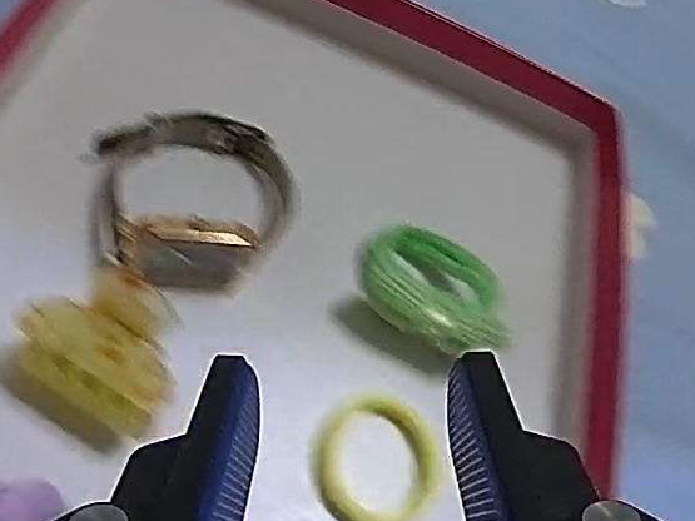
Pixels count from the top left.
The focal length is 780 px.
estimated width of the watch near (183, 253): 6cm
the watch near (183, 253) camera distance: 21cm
